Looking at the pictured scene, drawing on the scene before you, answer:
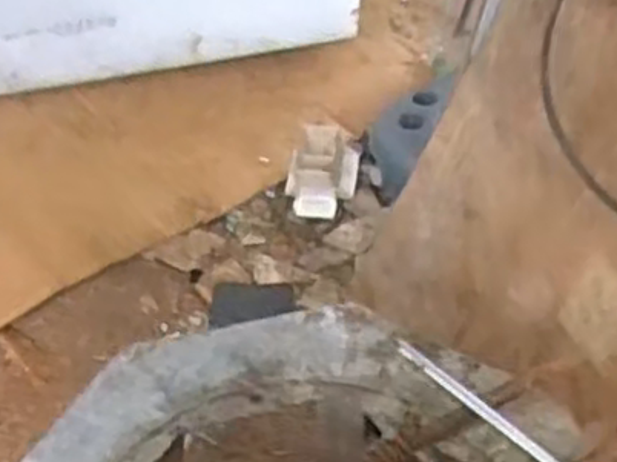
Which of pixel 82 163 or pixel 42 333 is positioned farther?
pixel 82 163

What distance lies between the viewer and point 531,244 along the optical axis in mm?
992

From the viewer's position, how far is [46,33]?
53.80 inches

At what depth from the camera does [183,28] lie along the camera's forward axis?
1.427 m

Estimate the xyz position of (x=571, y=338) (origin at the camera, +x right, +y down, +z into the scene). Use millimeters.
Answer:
(239, 97, 942)

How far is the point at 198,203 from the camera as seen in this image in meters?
1.325

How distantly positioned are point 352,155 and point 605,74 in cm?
49.9

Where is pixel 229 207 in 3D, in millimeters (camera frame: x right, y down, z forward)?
(-101, -29, 1337)

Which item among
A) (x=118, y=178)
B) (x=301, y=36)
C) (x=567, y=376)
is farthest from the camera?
(x=301, y=36)

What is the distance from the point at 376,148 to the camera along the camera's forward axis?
1.360 metres

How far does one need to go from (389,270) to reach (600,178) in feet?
0.992

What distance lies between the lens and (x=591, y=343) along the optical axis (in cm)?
92.2

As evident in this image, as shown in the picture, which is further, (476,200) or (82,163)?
(82,163)

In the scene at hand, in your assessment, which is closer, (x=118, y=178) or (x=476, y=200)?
(x=476, y=200)

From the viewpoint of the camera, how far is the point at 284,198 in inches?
53.81

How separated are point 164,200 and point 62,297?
19.6 centimetres

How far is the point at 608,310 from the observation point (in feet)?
2.988

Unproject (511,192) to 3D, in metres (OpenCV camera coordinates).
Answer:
(0.198, -0.037, 1.019)

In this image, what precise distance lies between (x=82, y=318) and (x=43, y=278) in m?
0.068

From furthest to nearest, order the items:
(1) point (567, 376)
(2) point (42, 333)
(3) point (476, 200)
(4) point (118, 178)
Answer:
(4) point (118, 178) > (2) point (42, 333) > (3) point (476, 200) > (1) point (567, 376)

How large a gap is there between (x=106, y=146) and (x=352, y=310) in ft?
2.372

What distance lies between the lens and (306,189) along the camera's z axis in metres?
1.341

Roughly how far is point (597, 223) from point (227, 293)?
0.479 m
